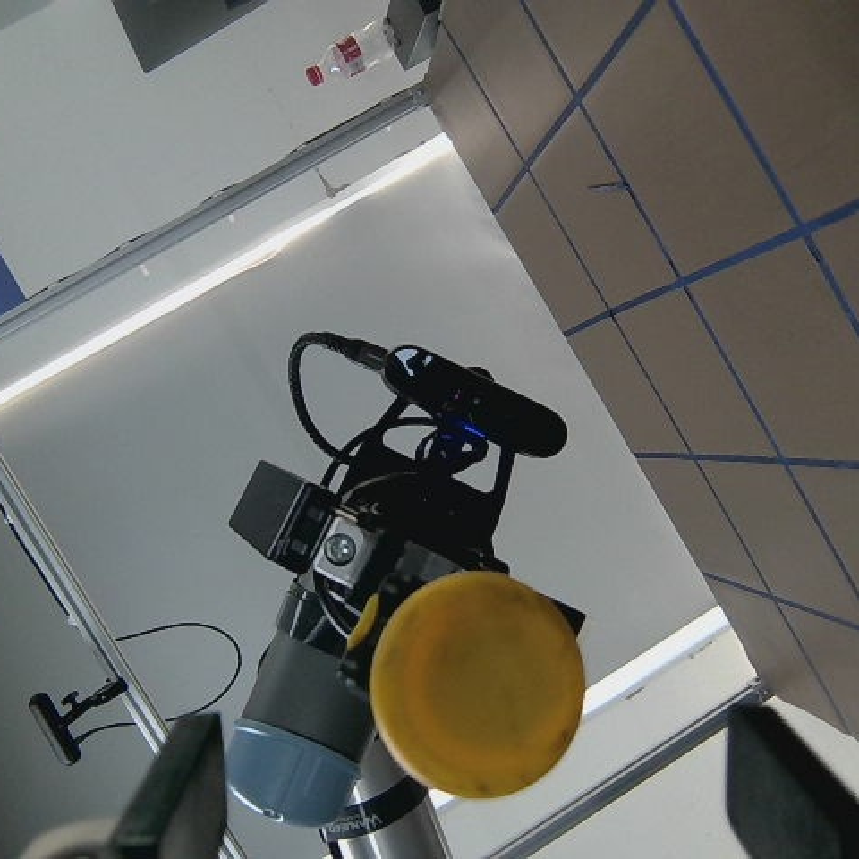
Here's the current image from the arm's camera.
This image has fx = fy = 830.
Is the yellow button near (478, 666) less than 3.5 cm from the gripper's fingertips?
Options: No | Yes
Yes

